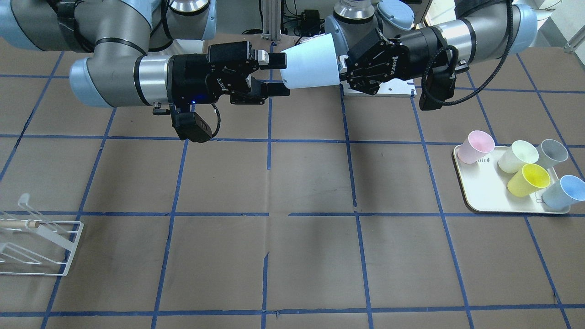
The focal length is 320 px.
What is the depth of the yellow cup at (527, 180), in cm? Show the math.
True size ~ 7.2 cm
Endpoints: (522, 167), (532, 192)
Size in pixels = sqrt((532 - 522)**2 + (192 - 167)**2) = 27 px
Distance from the camera = focal length * true size / size in pixels = 320 * 7.2 / 27 = 85.3 cm
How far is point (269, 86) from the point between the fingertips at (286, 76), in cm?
5.4
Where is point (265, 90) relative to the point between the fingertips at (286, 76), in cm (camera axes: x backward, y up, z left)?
-4.5, -1.1, 3.6
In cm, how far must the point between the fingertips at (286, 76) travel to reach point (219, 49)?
11.1
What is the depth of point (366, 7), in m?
0.88
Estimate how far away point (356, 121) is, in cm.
102.5
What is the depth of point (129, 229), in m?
0.81
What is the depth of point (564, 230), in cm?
86.8
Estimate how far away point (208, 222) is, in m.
0.83
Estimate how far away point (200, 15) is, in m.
0.90
